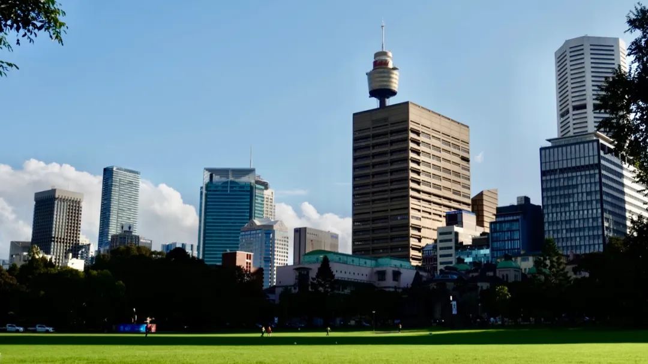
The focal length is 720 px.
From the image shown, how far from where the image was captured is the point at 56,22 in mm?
24891

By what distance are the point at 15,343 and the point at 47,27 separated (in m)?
48.5

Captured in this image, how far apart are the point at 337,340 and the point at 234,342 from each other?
10683mm

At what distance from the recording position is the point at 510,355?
4284 centimetres

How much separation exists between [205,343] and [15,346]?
1634 cm

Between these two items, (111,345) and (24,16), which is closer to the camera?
(24,16)

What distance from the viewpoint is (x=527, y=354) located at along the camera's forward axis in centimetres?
4350

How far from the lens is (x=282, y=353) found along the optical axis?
46000 mm

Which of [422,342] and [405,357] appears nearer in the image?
[405,357]

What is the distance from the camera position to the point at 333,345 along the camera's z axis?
202 ft

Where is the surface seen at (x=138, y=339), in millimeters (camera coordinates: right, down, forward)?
(-20563, 17474, 79688)

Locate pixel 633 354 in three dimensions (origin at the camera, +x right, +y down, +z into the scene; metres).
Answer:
(17.84, 9.96, 41.50)

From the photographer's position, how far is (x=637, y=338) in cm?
7006

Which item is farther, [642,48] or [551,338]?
[551,338]

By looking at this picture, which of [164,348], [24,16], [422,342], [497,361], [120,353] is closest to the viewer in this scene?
[24,16]

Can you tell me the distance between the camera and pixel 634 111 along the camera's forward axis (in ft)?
135

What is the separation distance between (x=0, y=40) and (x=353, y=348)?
36014 millimetres

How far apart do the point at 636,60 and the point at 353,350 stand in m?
26.0

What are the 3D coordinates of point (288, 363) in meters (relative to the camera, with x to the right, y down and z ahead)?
(-1.76, 8.94, 35.50)

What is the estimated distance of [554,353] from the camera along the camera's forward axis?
45.3 m

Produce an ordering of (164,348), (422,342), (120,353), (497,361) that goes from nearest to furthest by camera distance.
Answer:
(497,361)
(120,353)
(164,348)
(422,342)

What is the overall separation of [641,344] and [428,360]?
2661 centimetres

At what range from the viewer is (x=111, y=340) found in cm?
7531
